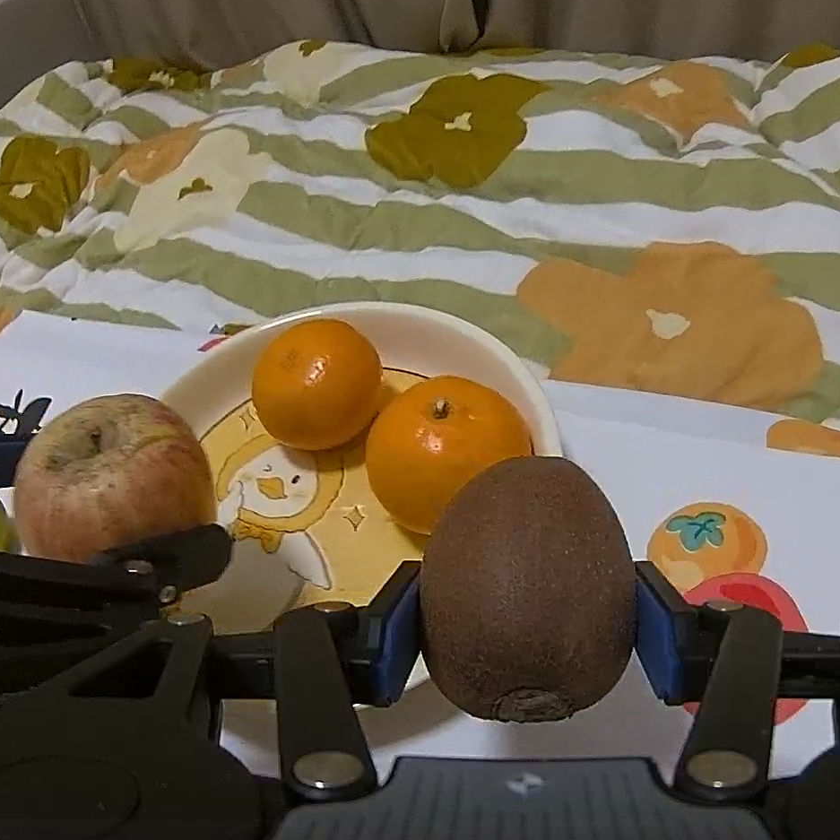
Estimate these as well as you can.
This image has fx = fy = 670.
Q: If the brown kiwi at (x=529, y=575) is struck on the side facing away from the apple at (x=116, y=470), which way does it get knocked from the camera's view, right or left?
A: Left.
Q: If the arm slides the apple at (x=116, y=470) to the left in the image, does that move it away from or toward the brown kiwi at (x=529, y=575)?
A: Away from.
